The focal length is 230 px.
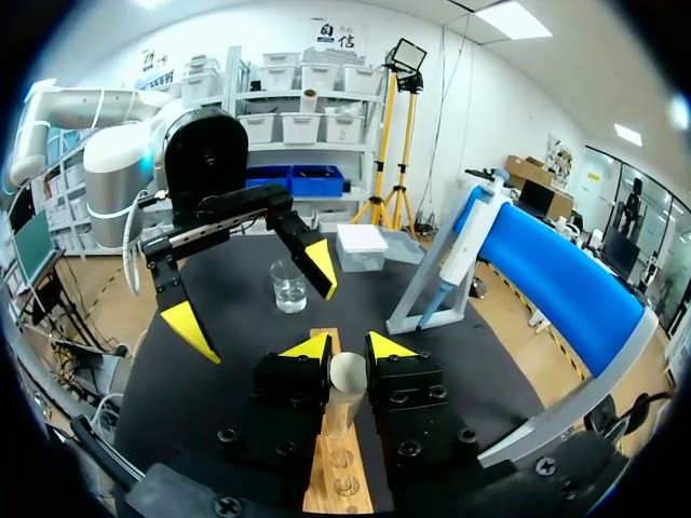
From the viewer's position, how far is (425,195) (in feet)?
8.37

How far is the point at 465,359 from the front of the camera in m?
0.33

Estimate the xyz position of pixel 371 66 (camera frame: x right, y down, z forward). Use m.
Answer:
(0.212, -1.833, 1.682)

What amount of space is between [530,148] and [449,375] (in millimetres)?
3853

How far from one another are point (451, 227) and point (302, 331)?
0.29 metres

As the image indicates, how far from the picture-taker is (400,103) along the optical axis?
190.2 centimetres

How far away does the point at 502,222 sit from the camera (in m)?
0.21

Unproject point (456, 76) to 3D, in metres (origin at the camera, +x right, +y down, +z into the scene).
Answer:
(1.220, -2.039, 1.825)

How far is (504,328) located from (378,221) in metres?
1.46

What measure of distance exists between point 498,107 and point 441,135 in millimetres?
1093

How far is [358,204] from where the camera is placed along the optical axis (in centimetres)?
230.5

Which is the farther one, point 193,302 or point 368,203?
point 368,203

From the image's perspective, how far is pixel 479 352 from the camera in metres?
0.34

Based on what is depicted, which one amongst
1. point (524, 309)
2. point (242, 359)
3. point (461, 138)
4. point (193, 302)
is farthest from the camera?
point (461, 138)

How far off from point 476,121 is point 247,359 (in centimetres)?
309.6

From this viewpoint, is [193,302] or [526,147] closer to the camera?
[193,302]

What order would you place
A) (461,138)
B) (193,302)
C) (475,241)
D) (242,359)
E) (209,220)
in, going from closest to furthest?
(209,220) < (475,241) < (242,359) < (193,302) < (461,138)

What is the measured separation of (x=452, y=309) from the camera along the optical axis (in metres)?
0.42

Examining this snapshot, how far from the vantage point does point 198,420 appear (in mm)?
196

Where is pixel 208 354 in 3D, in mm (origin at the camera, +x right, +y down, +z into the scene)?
(-75, 54, 95)

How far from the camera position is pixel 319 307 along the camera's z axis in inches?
16.94

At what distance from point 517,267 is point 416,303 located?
0.29 metres

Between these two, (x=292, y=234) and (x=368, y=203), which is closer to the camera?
(x=292, y=234)
